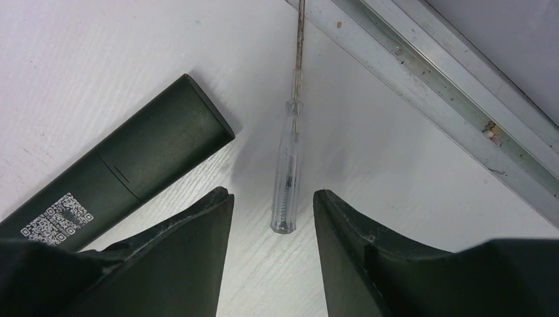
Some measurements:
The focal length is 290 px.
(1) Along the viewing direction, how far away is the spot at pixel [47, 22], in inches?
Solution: about 5.6 inches
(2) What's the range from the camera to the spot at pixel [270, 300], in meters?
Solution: about 0.187 meters
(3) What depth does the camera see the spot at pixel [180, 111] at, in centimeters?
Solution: about 14.1 centimeters
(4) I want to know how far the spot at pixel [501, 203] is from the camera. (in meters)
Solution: about 0.165 meters
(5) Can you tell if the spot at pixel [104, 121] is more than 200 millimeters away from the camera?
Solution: no
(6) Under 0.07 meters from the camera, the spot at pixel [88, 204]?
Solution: no
